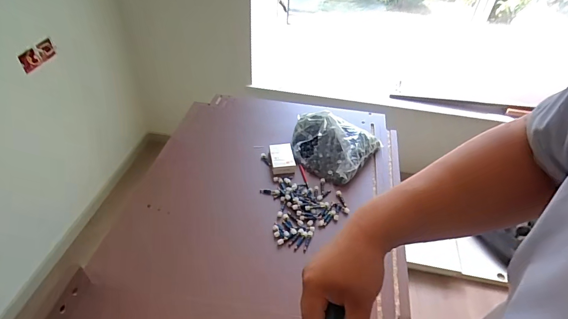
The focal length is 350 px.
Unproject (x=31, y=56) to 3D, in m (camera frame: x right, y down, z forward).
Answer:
(-1.075, -0.439, 1.471)

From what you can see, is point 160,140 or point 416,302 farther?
point 160,140

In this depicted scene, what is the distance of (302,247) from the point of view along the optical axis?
68.4 centimetres

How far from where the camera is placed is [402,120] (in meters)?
1.52

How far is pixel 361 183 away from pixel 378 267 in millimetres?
483

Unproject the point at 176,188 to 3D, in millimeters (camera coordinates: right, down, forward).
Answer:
(-284, 76, 909)

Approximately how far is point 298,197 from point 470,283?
99.3 cm

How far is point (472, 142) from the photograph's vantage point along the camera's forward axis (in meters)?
0.40

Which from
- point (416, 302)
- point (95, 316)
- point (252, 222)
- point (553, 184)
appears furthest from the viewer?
point (416, 302)

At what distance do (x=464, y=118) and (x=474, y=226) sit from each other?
1.30 metres

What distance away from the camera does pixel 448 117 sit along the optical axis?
1519 mm

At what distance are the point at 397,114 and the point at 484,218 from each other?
1.21m

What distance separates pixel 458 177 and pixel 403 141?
1.22 meters

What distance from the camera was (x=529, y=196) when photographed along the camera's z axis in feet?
1.18

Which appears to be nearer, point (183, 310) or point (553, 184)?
point (553, 184)

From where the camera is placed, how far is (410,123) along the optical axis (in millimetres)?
1520

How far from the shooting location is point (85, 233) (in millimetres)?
1736

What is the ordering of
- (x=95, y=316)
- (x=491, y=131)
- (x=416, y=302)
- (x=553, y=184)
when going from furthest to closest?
(x=416, y=302), (x=95, y=316), (x=491, y=131), (x=553, y=184)

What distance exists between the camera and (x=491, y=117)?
1496 mm

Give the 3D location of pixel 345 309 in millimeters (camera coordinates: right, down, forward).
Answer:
(64, 155, 357)

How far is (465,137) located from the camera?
5.111 ft

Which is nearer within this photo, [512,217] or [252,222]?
[512,217]

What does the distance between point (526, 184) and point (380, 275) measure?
181 millimetres
